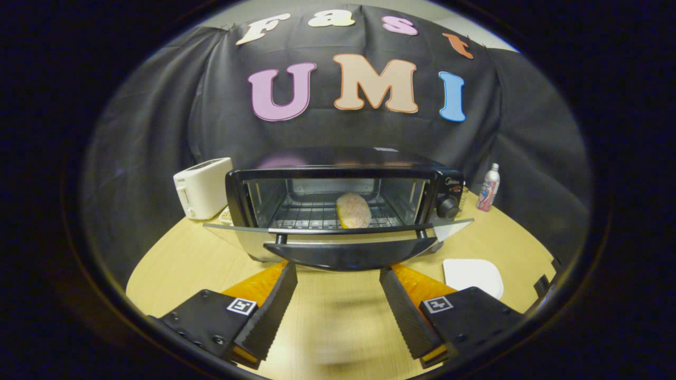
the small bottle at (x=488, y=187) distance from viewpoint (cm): 43.6
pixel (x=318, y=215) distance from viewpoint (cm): 34.9
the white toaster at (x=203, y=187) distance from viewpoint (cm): 37.2
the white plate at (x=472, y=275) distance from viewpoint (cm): 21.5
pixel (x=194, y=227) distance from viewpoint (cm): 35.3
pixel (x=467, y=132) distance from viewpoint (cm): 63.9
